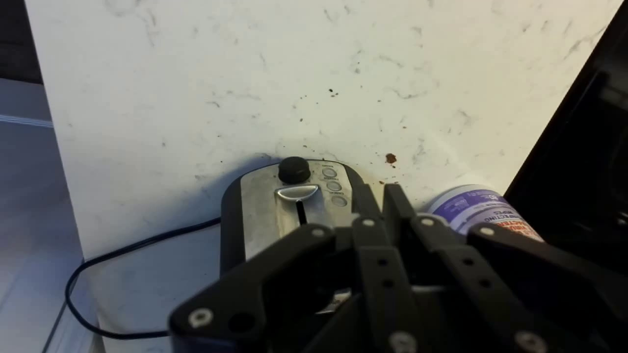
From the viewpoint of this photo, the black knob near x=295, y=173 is 31.5 cm away.
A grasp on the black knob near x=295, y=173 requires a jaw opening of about 2.7 cm.
